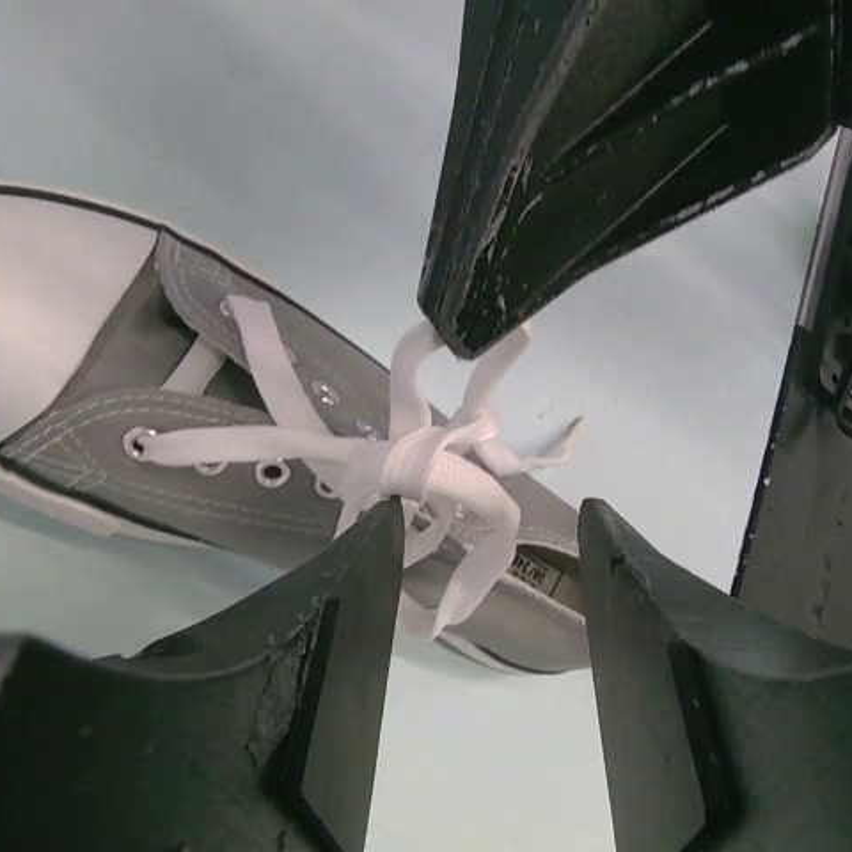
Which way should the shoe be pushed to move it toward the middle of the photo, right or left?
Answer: right
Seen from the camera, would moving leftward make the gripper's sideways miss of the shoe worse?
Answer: no
